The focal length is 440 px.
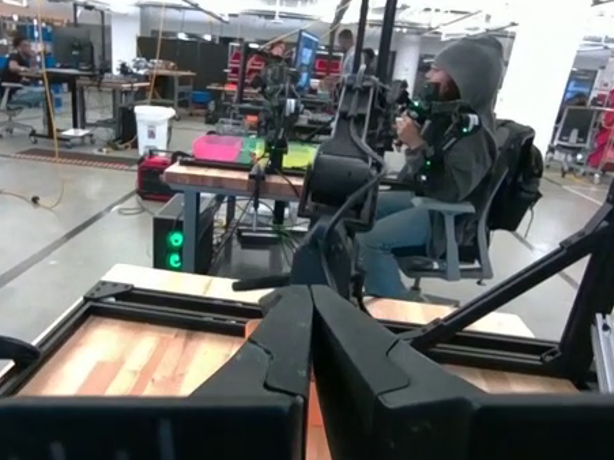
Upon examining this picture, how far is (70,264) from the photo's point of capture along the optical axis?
8.773ft

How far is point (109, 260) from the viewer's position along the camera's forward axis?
2.801 metres

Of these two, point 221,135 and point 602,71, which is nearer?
point 221,135

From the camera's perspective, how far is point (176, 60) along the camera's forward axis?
16.649ft

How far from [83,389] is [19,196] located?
12.940 ft

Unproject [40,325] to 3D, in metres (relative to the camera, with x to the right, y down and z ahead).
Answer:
(-1.310, 0.472, 2.052)

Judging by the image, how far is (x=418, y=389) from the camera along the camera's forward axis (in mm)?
60

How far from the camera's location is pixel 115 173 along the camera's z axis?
4706 millimetres

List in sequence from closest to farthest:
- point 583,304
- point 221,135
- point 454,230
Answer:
point 583,304
point 454,230
point 221,135

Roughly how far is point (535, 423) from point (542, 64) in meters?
5.357

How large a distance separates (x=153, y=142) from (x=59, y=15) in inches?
75.78

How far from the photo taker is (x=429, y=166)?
1802mm

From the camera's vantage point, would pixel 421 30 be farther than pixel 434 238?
Yes

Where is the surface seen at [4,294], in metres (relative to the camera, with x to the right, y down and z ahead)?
(-1.653, 0.354, 2.267)

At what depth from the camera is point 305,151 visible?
6.640 ft

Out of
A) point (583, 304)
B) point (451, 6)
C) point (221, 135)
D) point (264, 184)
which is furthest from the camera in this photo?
point (451, 6)

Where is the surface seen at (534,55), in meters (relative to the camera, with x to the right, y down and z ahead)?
(2.255, -1.744, 4.552)

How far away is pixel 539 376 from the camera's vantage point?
67.0cm

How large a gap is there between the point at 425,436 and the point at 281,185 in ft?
5.437

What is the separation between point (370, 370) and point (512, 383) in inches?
26.46

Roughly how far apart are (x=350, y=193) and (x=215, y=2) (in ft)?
16.952

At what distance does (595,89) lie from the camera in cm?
525.6

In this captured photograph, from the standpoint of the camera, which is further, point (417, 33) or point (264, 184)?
point (417, 33)
